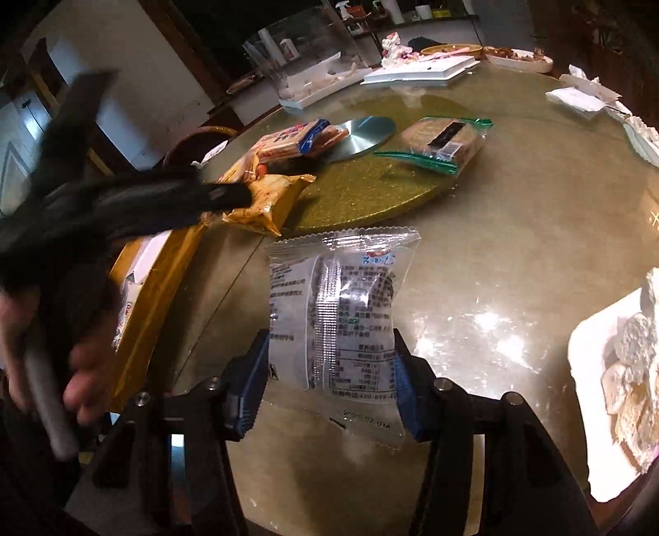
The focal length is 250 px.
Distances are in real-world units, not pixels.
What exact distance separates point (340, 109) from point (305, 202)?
0.282 metres

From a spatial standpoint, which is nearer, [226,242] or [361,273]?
[361,273]

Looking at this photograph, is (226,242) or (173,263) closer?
(173,263)

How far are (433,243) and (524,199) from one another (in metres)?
0.099

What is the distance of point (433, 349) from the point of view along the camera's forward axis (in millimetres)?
142

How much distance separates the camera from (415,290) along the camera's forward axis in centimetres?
17.0

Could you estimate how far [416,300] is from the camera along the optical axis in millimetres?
166

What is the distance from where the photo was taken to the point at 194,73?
101.7cm

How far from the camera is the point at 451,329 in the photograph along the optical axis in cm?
14.3

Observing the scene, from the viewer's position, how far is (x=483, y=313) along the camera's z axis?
138mm

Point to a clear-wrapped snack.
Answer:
(338,313)

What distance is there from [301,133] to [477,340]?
0.267m

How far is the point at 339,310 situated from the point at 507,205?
17.9 centimetres

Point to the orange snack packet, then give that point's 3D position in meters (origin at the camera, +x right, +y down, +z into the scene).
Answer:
(268, 198), at (-0.050, -0.063, 0.208)

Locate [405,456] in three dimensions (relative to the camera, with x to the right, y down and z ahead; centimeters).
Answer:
(4.5, 10.5, 11.1)

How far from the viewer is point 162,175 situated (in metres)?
0.082

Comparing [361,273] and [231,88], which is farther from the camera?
[231,88]

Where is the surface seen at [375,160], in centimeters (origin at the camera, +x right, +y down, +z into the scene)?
(5.1, -11.8, 24.7)

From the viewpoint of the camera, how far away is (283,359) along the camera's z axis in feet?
0.335
